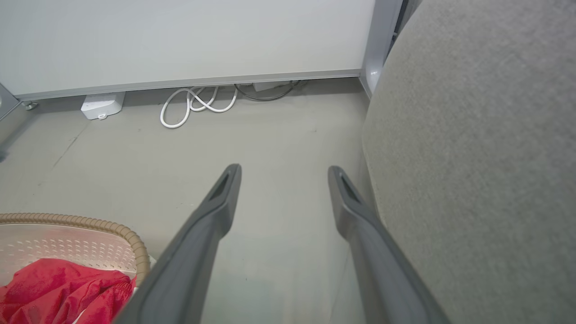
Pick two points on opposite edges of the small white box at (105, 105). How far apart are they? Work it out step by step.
True size ≈ 10.3 cm
Edge pixels: (81, 108), (122, 104)
Size in pixels = √((122 - 81)² + (108 - 104)²) = 41 px
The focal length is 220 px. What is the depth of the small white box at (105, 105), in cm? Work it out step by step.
Depth = focal length · true size / size in pixels = 220 · 10.3 / 41 = 55.3 cm
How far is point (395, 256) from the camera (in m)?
0.063
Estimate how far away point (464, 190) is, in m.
0.124
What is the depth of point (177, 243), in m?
0.067
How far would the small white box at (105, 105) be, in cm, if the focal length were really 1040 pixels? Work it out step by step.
Depth = focal length · true size / size in pixels = 1040 · 10.3 / 41 = 261.3 cm
